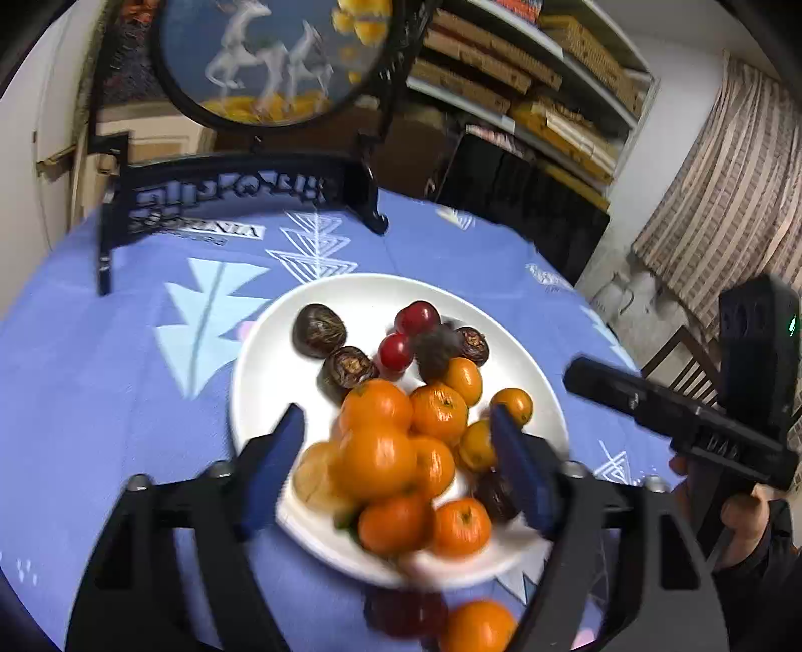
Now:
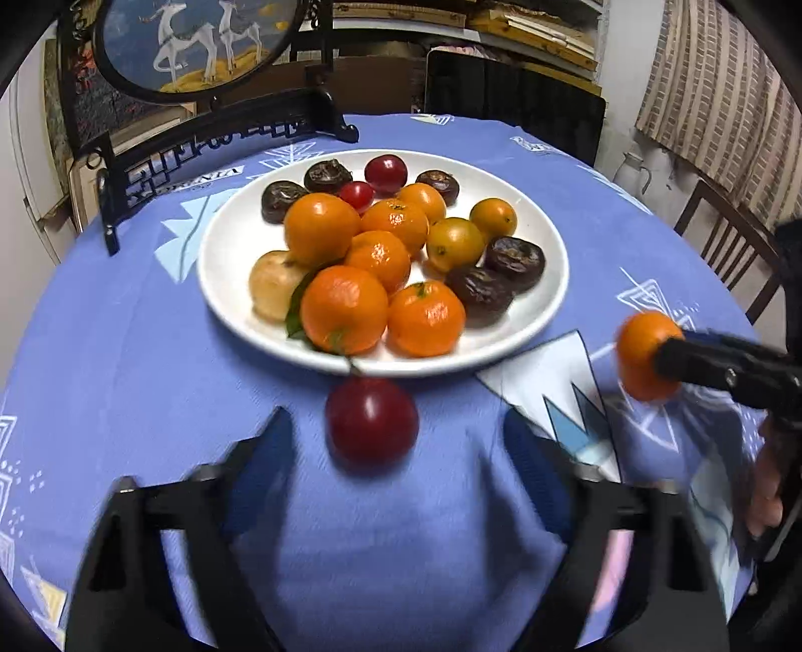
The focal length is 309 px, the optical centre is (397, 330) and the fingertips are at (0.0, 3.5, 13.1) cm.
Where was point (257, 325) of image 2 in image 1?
[301, 514]
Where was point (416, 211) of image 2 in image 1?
[460, 403]
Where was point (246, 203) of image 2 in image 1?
[279, 322]
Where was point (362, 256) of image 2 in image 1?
[422, 478]
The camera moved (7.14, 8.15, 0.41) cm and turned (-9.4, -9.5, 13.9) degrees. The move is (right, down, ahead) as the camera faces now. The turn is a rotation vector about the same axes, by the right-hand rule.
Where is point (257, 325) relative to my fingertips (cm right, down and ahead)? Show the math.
In image 1: (301, 514)
Lens distortion: noticeable, but triangulation still works here
With the camera's turn undone = (301, 514) rotated by (9.4, 9.5, -13.9) degrees = (396, 457)
Parallax in x = 396 - 257 = 139 px
Pixels from centre = 396 - 397 = -1 px
Depth = (focal length * move right - pixels from centre * move ahead) / parallax = (309 * 7.14 - (-1) * 0.41) / 139 = (2206.26 - (-0.41)) / 139 = 2206.67 / 139 = 15.9 cm
Right of the camera ~ -7.7 cm
Down from the camera ~ -0.3 cm
From the fingertips = (right, down, depth) - fingertips = (-7.7, -0.3, 15.9) - (0.0, 3.5, 13.1) = (-7.7, -3.8, 2.8) cm
Between the fingers? no
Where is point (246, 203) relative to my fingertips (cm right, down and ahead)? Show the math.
In image 1: (279, 322)
Lens distortion: too large to triangulate
Depth by eye ~ 21.5 cm
Right of the camera ~ -12.3 cm
Down from the camera ~ -10.3 cm
From the fingertips = (right, down, depth) - fingertips = (-12.3, -10.3, 21.5) - (0.0, 3.5, 13.1) = (-12.3, -13.8, 8.4) cm
Between the fingers? no
